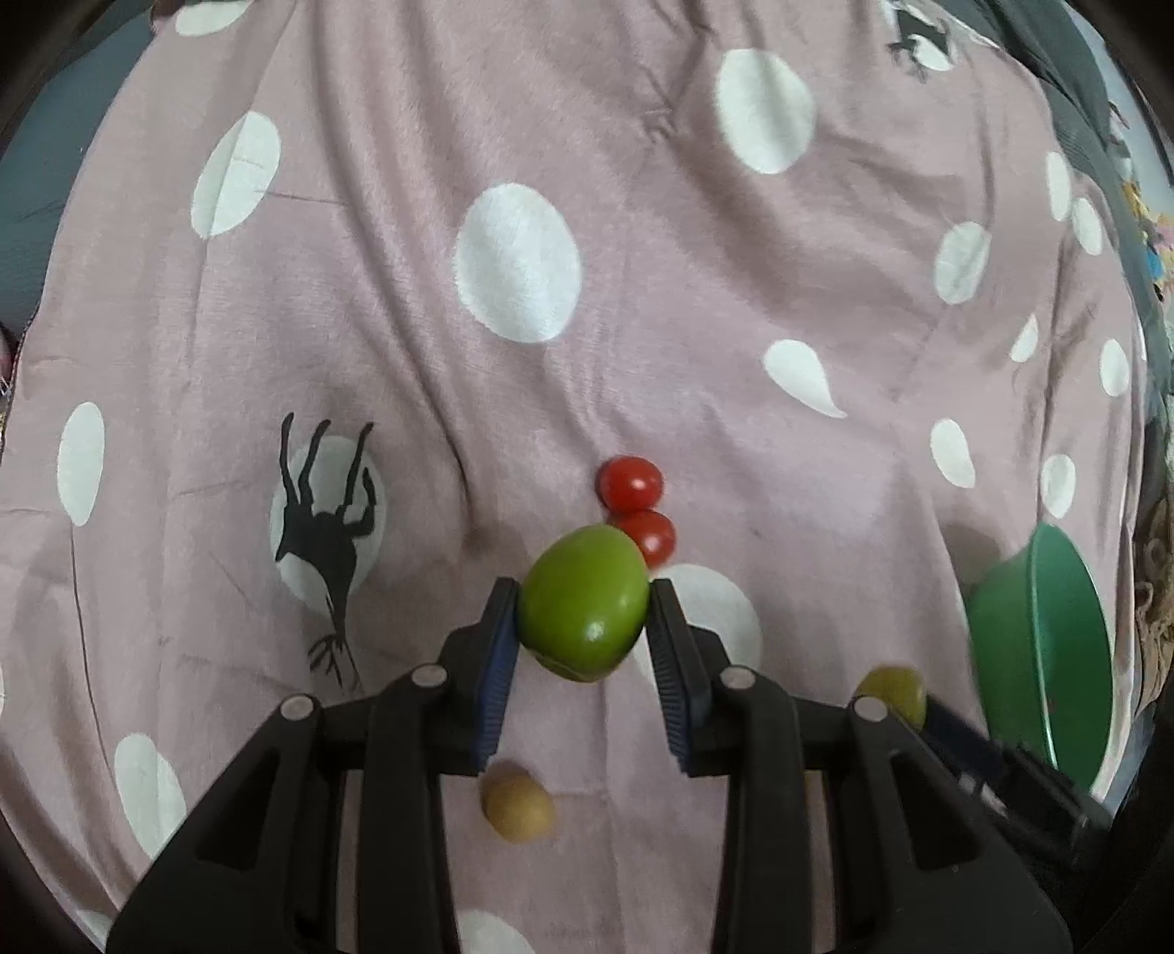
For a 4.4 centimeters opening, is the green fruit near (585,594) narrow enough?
Yep.
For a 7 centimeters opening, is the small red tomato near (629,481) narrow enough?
Yep.
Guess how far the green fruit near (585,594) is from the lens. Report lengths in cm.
10.1 centimeters.
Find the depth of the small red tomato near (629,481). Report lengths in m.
0.209 meters.
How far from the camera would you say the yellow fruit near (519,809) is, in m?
0.128 meters.
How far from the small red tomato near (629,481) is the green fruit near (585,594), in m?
0.112 meters.
